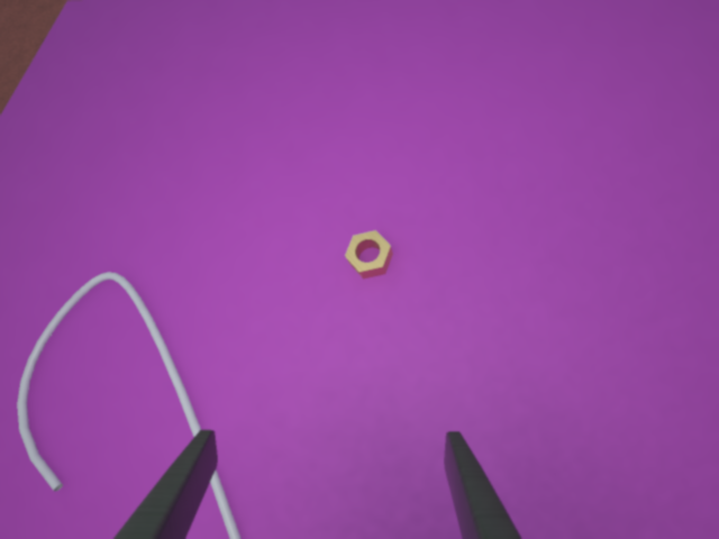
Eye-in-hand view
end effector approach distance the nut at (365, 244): 212 mm.
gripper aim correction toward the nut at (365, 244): Right 15 mm; up 21 mm.
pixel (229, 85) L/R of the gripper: Left.
